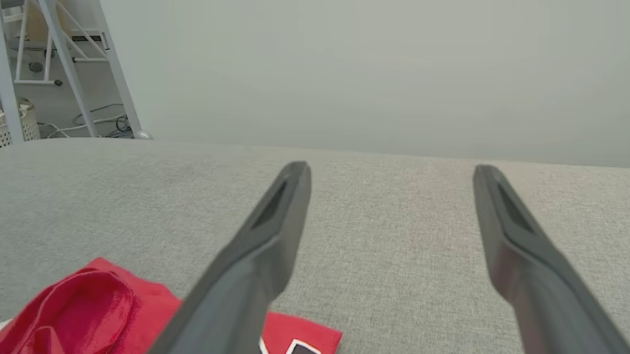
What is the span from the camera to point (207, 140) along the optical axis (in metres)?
0.891

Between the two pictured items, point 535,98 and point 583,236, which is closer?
point 583,236

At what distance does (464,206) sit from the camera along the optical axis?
0.366 m

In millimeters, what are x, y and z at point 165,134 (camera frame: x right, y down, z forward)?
(-315, -94, 926)

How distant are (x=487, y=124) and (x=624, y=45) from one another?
0.225 meters

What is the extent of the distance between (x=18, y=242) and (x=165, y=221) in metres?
0.130

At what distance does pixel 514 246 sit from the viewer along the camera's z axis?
7.8 centimetres

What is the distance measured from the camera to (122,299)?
0.277 m

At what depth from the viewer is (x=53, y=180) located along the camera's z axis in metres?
0.507

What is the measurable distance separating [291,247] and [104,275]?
0.723ft

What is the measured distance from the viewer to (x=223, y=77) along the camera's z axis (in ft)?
2.593

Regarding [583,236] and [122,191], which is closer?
[583,236]

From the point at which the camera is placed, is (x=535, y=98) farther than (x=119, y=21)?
No

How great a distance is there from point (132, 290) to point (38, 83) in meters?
2.632

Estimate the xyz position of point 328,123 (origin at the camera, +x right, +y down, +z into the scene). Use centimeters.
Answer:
(2.6, -9.9, 75.3)

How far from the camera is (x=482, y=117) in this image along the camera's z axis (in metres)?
0.635

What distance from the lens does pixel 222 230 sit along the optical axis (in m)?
0.376
